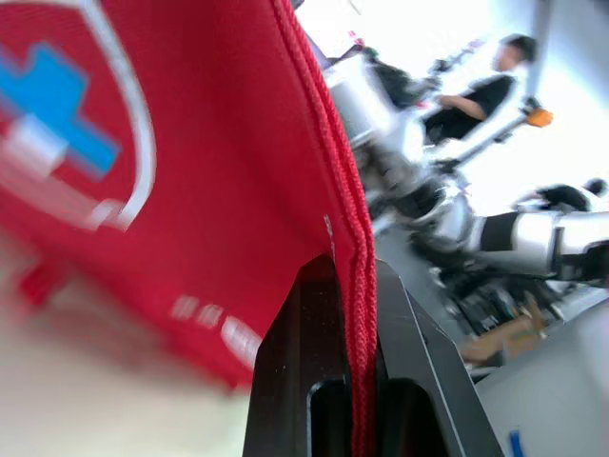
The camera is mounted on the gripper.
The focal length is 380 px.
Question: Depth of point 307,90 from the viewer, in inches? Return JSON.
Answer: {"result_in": 2.5}

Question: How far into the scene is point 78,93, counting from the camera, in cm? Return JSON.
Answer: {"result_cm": 12.5}

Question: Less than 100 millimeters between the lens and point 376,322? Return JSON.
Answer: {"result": true}

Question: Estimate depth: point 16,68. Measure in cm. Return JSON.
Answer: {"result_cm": 12.0}

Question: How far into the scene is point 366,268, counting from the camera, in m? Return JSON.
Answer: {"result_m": 0.066}

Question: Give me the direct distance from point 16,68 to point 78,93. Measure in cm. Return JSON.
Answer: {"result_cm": 2.0}

